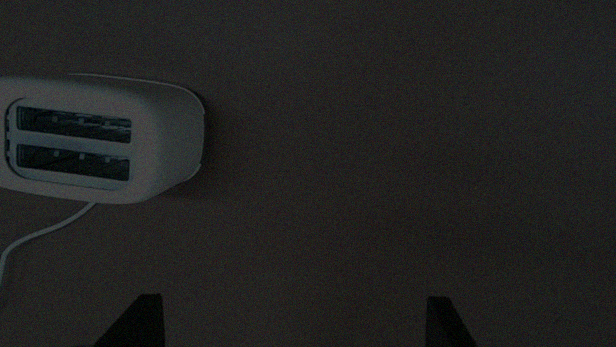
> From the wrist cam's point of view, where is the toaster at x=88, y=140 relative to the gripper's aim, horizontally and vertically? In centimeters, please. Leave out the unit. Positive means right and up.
[-24.6, 4.9]
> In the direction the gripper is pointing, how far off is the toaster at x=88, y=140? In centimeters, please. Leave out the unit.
32.8
